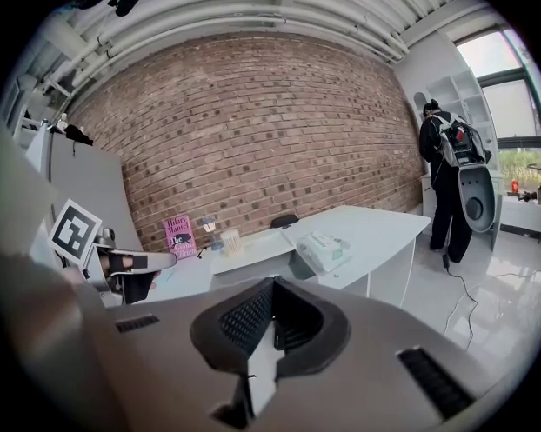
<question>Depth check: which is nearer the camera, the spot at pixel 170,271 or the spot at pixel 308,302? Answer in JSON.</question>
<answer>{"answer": "spot at pixel 308,302"}</answer>
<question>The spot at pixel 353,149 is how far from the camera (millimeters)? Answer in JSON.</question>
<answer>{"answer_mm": 880}</answer>
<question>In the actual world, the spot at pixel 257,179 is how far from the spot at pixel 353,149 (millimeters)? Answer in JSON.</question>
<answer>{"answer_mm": 808}</answer>
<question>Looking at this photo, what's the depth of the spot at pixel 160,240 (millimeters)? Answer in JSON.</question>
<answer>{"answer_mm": 728}</answer>
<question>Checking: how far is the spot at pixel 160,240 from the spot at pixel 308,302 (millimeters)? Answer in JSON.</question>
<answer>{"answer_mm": 1008}</answer>
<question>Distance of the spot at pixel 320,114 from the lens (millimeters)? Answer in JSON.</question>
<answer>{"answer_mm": 792}</answer>
